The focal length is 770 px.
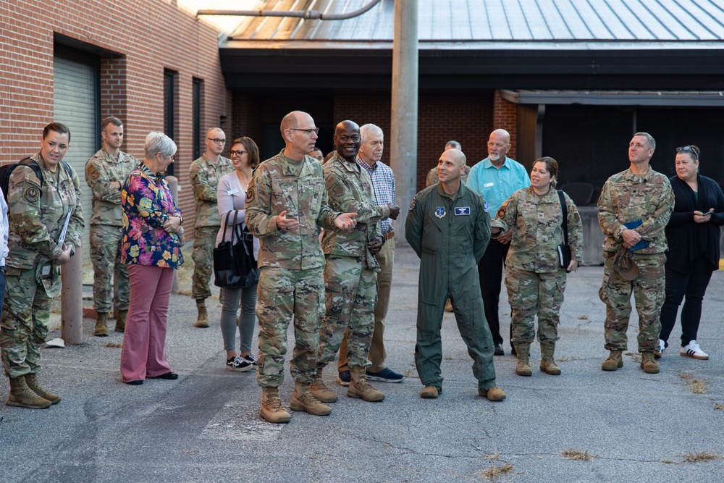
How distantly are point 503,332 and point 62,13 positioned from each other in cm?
684

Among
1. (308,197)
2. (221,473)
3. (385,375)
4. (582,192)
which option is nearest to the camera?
(221,473)

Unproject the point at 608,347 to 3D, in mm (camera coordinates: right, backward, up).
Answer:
(2118, -6617, -908)

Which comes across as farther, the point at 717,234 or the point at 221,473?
the point at 717,234

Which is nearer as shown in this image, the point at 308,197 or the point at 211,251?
the point at 308,197

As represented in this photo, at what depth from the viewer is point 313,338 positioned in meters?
5.20

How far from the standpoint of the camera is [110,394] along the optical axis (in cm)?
564

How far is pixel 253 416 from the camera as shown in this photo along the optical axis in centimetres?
519

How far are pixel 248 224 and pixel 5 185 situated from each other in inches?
67.2

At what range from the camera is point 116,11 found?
11602 millimetres

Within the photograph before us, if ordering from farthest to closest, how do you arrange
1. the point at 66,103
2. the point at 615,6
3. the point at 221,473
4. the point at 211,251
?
the point at 615,6
the point at 66,103
the point at 211,251
the point at 221,473

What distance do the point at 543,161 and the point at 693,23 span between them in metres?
13.3

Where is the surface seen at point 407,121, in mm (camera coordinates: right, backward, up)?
(910, -15242, 2378)

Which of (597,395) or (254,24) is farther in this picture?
(254,24)

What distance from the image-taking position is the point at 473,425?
16.8ft

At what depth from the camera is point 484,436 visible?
4918mm

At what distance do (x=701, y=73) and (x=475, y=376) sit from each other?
12656mm

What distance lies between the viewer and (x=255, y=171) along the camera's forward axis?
516 centimetres

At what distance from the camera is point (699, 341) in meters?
7.60

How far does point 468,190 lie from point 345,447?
215 cm

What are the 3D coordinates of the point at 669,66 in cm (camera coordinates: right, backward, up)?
(637, -1596, 363)

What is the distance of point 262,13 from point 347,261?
1218cm

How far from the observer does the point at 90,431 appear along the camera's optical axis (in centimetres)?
484
